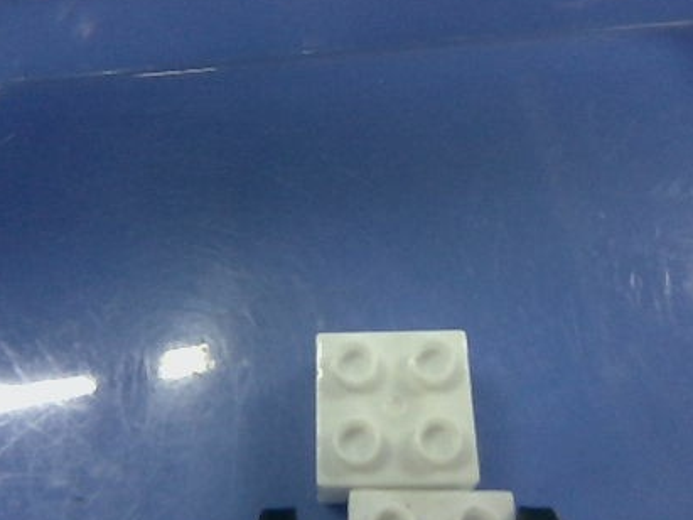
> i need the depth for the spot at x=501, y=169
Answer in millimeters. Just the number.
208
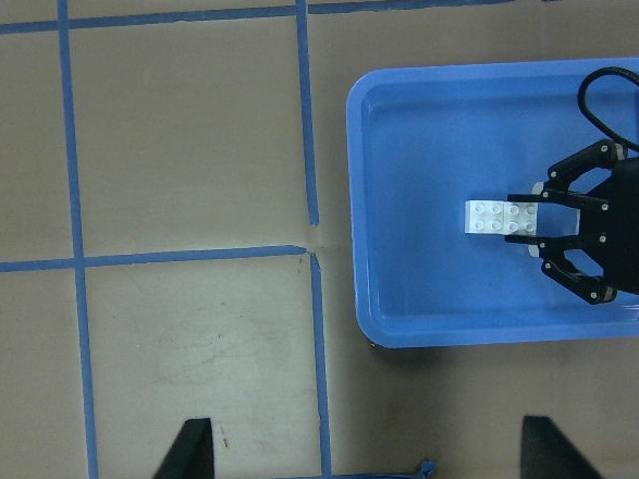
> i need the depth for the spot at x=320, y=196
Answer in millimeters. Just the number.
517
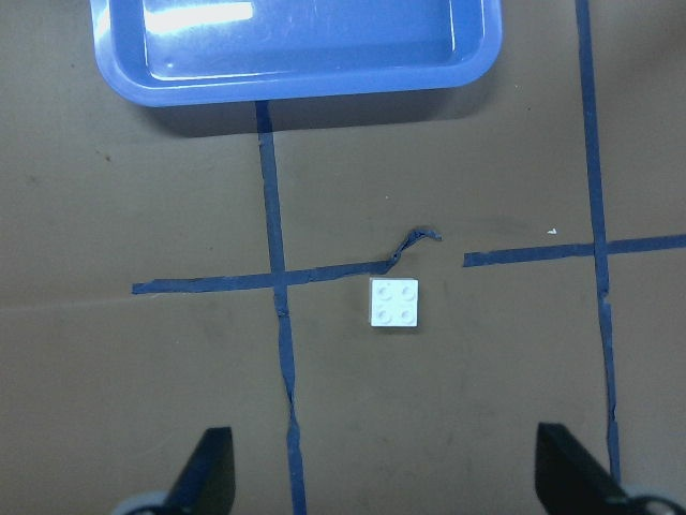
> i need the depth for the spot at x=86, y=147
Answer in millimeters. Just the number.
344
